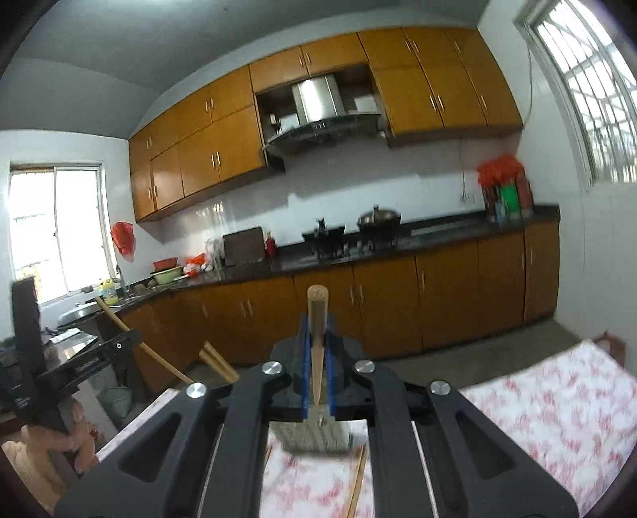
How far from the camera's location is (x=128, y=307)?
4.420 ft

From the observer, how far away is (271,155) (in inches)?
66.51

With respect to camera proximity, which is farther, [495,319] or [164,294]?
[164,294]

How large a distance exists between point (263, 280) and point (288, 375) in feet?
4.973

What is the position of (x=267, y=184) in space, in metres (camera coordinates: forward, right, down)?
(2.015, -0.423, -0.654)

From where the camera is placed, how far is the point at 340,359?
0.083 m

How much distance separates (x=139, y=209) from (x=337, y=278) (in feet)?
6.767

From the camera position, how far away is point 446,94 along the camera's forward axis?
4.023 feet

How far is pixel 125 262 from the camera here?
6.005 feet

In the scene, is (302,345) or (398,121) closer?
(302,345)

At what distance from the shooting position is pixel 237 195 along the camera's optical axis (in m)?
2.100

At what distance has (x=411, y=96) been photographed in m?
1.293

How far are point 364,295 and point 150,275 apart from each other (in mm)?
2139

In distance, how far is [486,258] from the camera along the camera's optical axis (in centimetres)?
121.9

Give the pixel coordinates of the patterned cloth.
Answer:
(550, 403)

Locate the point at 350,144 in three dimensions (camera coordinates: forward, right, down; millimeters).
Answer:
(1800, 271, -928)

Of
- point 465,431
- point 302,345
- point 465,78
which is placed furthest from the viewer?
point 465,78

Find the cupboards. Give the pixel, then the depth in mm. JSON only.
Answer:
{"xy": [223, 132], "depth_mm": 1615}

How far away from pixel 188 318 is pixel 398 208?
191.3 cm
